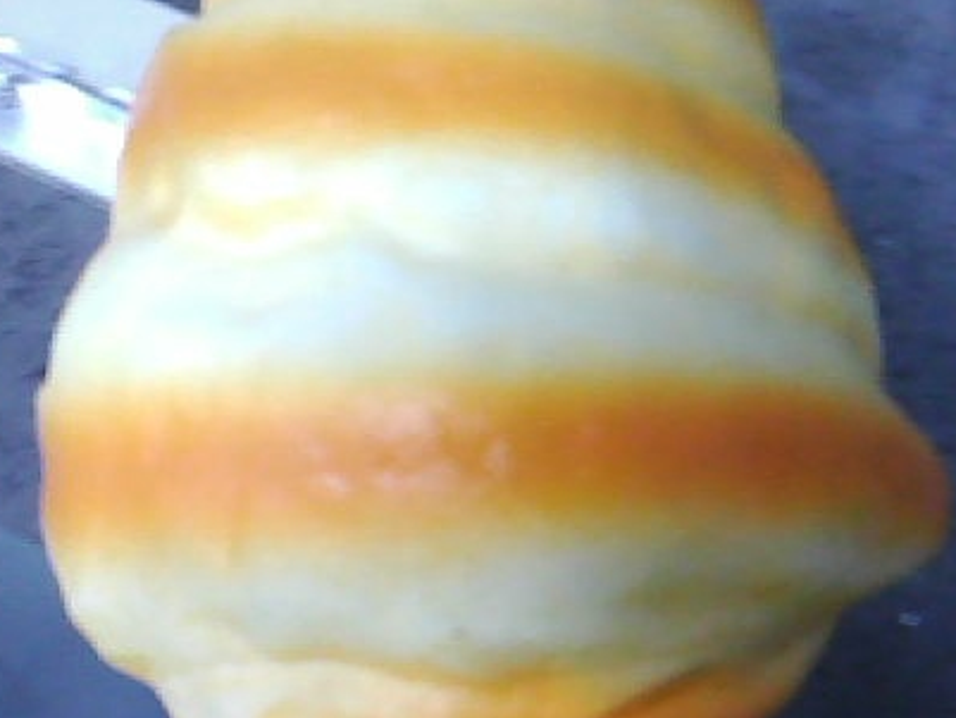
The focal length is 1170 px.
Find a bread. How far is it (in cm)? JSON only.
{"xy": [485, 463], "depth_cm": 7.1}
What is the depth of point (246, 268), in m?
0.077
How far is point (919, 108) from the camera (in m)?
0.224
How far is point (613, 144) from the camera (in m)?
0.078
